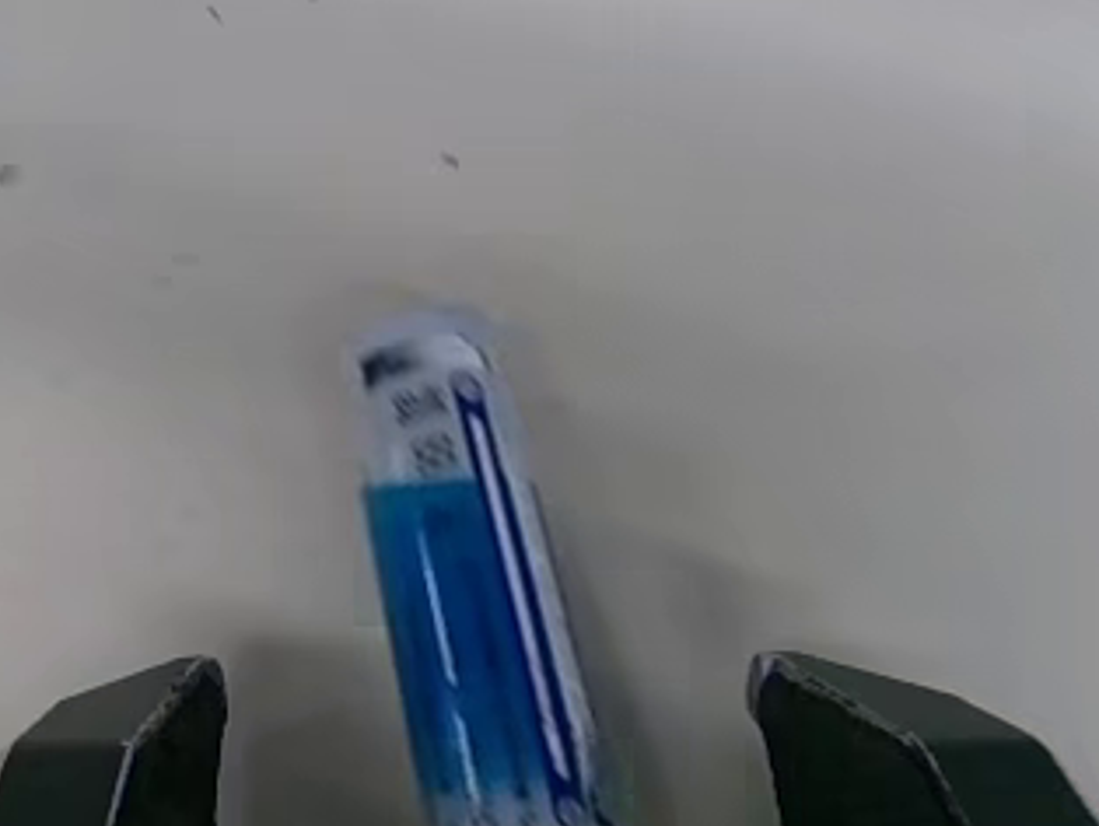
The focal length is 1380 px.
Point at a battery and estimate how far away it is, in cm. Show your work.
Position in the image: (484, 628)
Endpoints: (392, 650), (563, 612)
Size in pixels = sqrt((563 - 392)**2 + (650 - 612)**2) = 175 px
Physical size ~ 1.4 cm
Depth = focal length * physical size / size in pixels = 1380 * 1.4 / 175 = 11.0 cm
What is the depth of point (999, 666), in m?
0.105
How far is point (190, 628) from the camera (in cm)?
11.0
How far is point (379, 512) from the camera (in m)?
0.113
